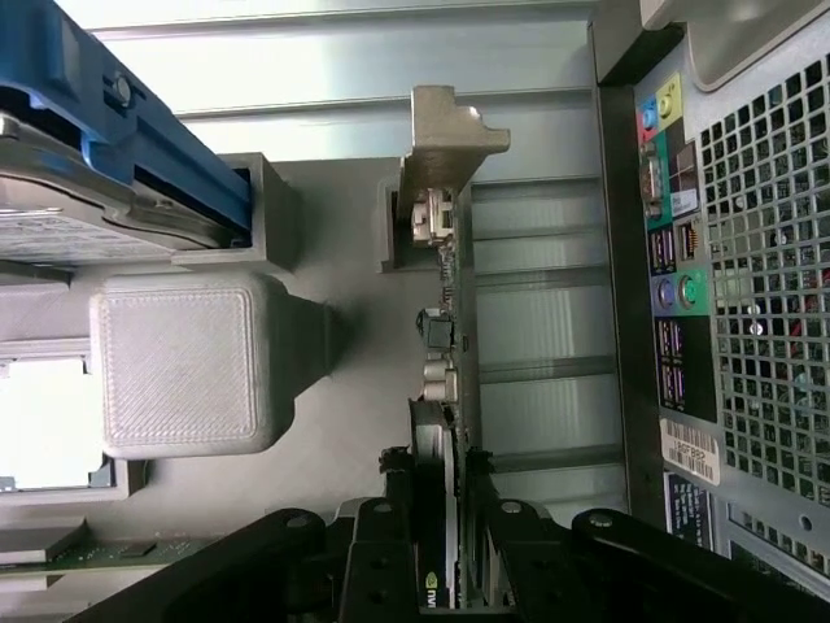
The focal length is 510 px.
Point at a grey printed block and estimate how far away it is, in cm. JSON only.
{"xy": [177, 364], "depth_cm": 7.7}
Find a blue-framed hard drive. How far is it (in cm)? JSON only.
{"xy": [78, 156], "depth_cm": 8.9}
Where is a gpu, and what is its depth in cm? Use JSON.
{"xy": [442, 325], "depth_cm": 15.1}
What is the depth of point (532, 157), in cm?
22.5
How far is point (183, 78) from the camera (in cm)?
22.4
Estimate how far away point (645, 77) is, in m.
0.201
